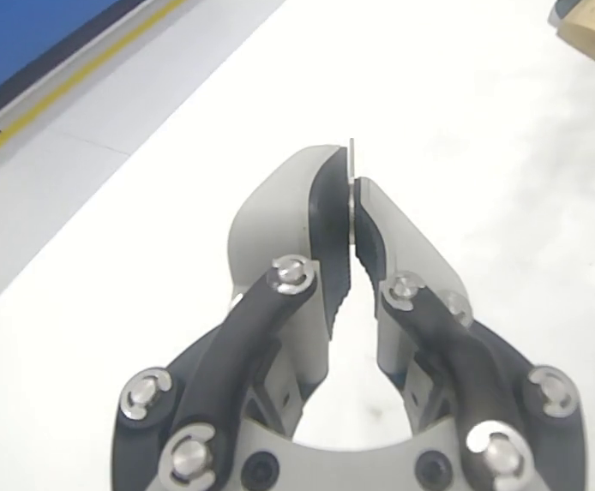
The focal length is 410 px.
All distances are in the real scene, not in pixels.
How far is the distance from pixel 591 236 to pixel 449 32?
32.4cm

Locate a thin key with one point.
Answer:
(351, 158)

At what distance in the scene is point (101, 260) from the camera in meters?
0.419

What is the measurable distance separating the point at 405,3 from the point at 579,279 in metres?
0.456

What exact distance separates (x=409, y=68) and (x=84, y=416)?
0.457 m

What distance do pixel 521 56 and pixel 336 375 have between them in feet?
1.321

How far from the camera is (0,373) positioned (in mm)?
383

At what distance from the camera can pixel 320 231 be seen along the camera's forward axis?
0.111 m

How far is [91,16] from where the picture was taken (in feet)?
6.439

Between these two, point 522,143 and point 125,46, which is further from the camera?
point 125,46

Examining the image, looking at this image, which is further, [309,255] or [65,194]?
[65,194]

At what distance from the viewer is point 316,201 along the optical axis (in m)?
0.112

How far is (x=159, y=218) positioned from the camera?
1.405 feet

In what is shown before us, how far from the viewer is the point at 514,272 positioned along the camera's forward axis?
29.7cm

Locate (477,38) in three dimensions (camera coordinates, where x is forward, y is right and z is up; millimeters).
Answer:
(453, 221, 255)

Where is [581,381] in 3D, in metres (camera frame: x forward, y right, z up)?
(0.249, 0.181, -0.090)

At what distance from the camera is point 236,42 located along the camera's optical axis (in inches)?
71.29

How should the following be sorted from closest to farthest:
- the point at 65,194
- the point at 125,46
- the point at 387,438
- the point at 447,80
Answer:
1. the point at 387,438
2. the point at 447,80
3. the point at 65,194
4. the point at 125,46
